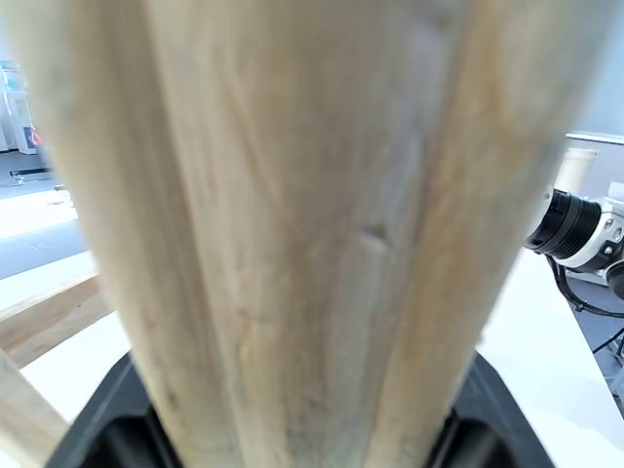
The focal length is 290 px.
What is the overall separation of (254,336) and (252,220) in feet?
0.062

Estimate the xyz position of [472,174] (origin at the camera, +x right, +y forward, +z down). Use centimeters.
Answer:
(2.2, 4.0, -1.1)

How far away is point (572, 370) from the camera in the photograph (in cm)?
33.2

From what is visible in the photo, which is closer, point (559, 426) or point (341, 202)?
point (341, 202)

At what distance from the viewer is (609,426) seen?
0.889ft

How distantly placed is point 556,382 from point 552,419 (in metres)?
0.057

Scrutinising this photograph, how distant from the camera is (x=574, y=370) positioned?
1.096 feet

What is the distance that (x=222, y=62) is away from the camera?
0.035 m

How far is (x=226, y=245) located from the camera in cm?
4.3

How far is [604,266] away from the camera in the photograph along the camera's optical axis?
0.267 metres

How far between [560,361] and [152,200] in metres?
0.453

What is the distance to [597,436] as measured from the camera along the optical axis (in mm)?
262

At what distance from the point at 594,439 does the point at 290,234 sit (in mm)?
375

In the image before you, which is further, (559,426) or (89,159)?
(559,426)

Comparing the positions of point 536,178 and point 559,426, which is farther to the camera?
point 559,426

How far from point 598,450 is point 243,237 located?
37.3cm

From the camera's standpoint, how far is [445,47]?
35 mm

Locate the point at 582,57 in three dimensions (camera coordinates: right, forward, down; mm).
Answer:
(33, 36, -24)

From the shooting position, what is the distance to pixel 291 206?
0.132ft

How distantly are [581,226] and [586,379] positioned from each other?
0.189 metres

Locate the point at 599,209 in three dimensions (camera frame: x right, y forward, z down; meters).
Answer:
(0.247, 0.253, -0.040)
